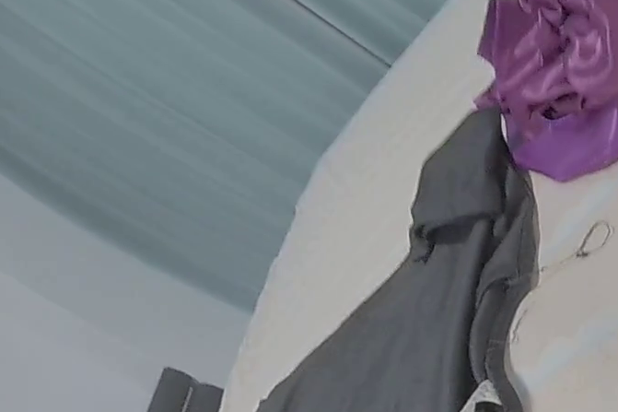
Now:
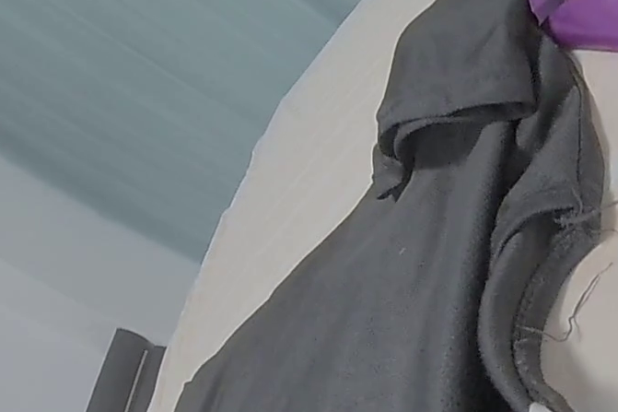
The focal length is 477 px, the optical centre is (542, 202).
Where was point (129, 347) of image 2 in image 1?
[176, 385]
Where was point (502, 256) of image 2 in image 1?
[482, 302]
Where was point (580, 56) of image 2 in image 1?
[532, 177]
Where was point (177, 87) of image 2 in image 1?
[220, 145]
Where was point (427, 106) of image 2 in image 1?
[441, 214]
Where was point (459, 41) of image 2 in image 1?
[458, 173]
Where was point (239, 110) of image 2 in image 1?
[279, 165]
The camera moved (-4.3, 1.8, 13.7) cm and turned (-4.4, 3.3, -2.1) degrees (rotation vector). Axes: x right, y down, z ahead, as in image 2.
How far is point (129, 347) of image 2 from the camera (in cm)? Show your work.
In image 1: (176, 385)
Lens distortion: too large to triangulate
Depth by eye ≈ 162.0 cm
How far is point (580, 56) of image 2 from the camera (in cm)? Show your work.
In image 1: (532, 177)
Lens distortion: small
Without the rotation = (532, 177) rotated by (4.4, -3.3, 2.1) degrees = (506, 139)
Shift in y = 139 − 56 = 83 px
Pixels from centre = 139 − 202 = -63 px
Depth = (focal length × move down − pixels from centre × move ahead) ÷ shift = (477 × 1.8 − (-63) × 13.7) ÷ 83 = (858.6 − (-863.1)) ÷ 83 = 1721.7 ÷ 83 = 20.7 cm
